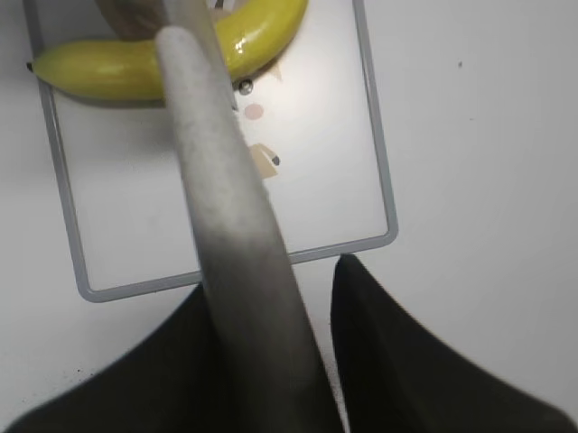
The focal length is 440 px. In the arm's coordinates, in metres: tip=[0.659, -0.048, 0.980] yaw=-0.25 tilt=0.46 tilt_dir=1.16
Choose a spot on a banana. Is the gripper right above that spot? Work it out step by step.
Banana: at (93, 69)
Going straight down, the gripper lands at: (286, 292)
Error right in the picture ≈ -0.098 m
Error up in the picture ≈ 0.106 m
Picture right, in the arm's axes = (cos(yaw), sin(yaw)) = (cos(-0.25), sin(-0.25)) = (0.969, -0.247)
Picture up, in the arm's axes = (-sin(yaw), cos(yaw)) = (0.247, 0.969)
Move = error right × picture right + error up × picture up = -0.098 × (0.969, -0.247) + 0.106 × (0.247, 0.969) = (-0.069, 0.127) m
Target = tip + move = (0.659, -0.048) + (-0.069, 0.127) = (0.590, 0.079) m
Length of the move = √((-0.069)² + 0.127²) = 0.145 m
Lined up (within 0.02 m)? 0.145 ≥ 0.02, so no
